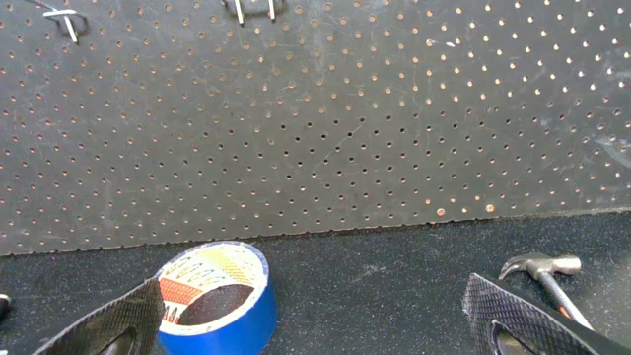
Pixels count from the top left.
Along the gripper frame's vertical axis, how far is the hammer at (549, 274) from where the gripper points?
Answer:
4.6 inches down
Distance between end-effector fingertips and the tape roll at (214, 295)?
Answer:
8.8 inches
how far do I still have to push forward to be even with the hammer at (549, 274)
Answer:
4.9 inches
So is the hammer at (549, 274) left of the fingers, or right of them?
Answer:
right
